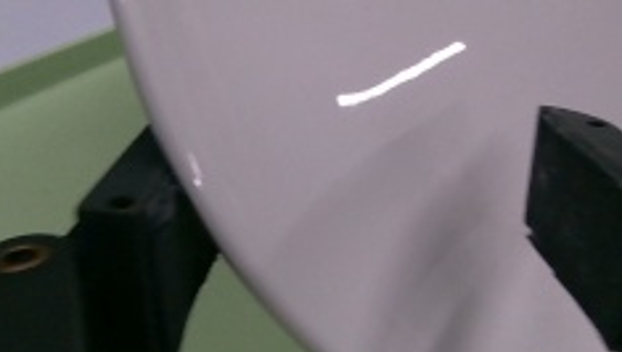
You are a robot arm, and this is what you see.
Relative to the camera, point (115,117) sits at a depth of 229 millimetres.
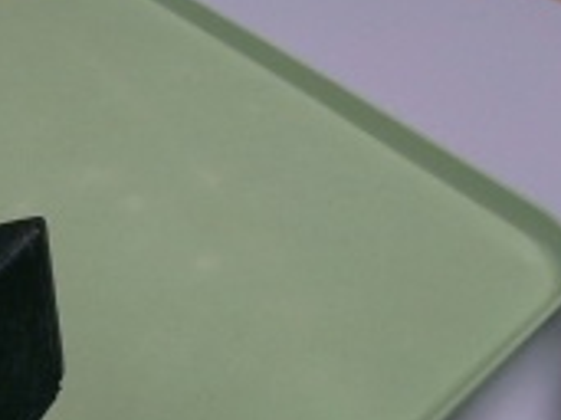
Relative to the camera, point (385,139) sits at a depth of 336 millimetres.
